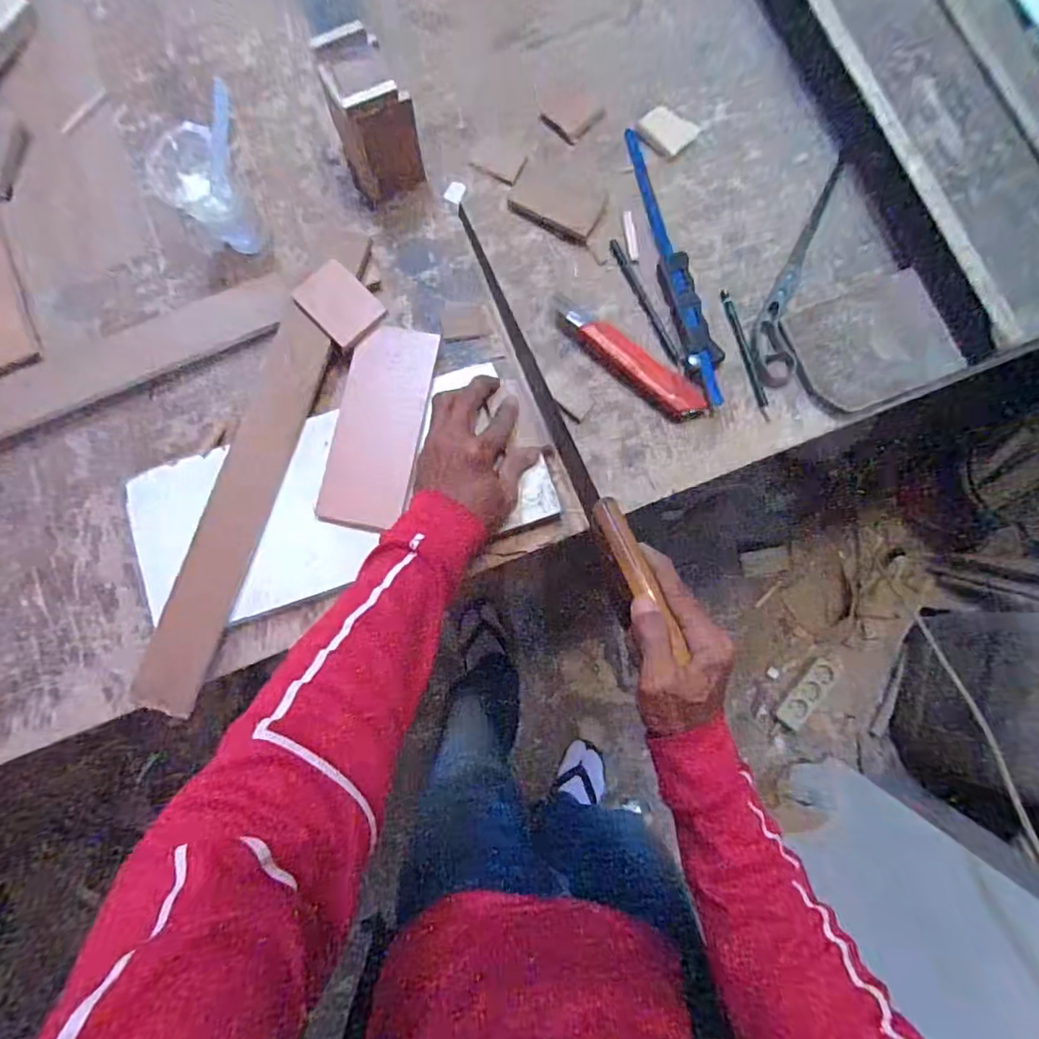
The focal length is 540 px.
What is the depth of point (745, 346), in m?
0.511
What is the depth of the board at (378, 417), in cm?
48.3
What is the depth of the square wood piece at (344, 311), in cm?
49.2
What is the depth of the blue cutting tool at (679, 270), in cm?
52.5
